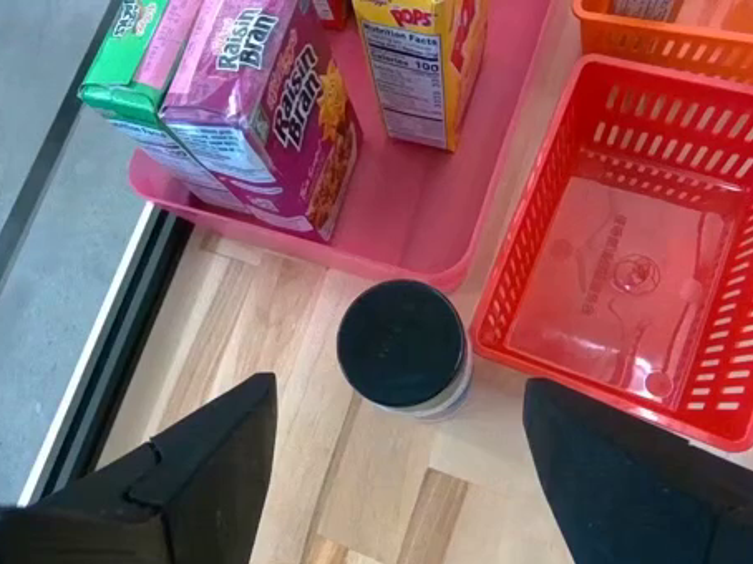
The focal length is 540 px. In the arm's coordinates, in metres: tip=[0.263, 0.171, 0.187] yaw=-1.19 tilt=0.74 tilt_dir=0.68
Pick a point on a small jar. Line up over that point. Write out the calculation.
Small jar: pixel (403, 347)
Going straight down, the gripper lands at: (466, 457)
Gap right in the image ≈ -0.011 m
Gap up in the image ≈ 0.029 m
Image right, in the arm's axes = (cos(yaw), sin(yaw)) = (cos(-1.19), sin(-1.19)) = (0.372, -0.928)
Image up, in the arm's axes = (-sin(yaw), cos(yaw)) = (0.928, 0.372)
Move = gap right × image right + gap up × image up = -0.011 × (0.372, -0.928) + 0.029 × (0.928, 0.372) = (0.023, 0.021) m
New position = tip + move = (0.263, 0.171) + (0.023, 0.021) = (0.286, 0.192) m
Distance to move = √(0.023² + 0.021²) = 0.031 m
Lined up before the move (within 0.02 m)? 0.031 ≥ 0.02, so no
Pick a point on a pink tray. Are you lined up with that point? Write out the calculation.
Pink tray: pixel (390, 206)
Going straight down, the gripper lands at: (466, 457)
Gap right in the image ≈ -0.032 m
Gap up in the image ≈ 0.142 m
Image right, in the arm's axes = (cos(yaw), sin(yaw)) = (cos(-1.19), sin(-1.19)) = (0.372, -0.928)
Image up, in the arm's axes = (-sin(yaw), cos(yaw)) = (0.928, 0.372)
Move = gap right × image right + gap up × image up = -0.032 × (0.372, -0.928) + 0.142 × (0.928, 0.372) = (0.120, 0.083) m
New position = tip + move = (0.263, 0.171) + (0.120, 0.083) = (0.383, 0.254) m
Distance to move = √(0.120² + 0.083²) = 0.146 m
Lined up (within 0.02 m)? 0.146 ≥ 0.02, so no
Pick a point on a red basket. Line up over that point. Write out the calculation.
Red basket: pixel (723, 415)
Going straight down, the gripper lands at: (466, 457)
Gap right in the image ≈ 0.107 m
Gap up in the image ≈ 0.011 m
Image right, in the arm's axes = (cos(yaw), sin(yaw)) = (cos(-1.19), sin(-1.19)) = (0.372, -0.928)
Image up, in the arm's axes = (-sin(yaw), cos(yaw)) = (0.928, 0.372)
Move = gap right × image right + gap up × image up = 0.107 × (0.372, -0.928) + 0.011 × (0.928, 0.372) = (0.050, -0.095) m
New position = tip + move = (0.263, 0.171) + (0.050, -0.095) = (0.313, 0.076) m
Distance to move = √(0.050² + (-0.095)²) = 0.107 m
Lined up before the move (within 0.02 m)? 0.107 ≥ 0.02, so no
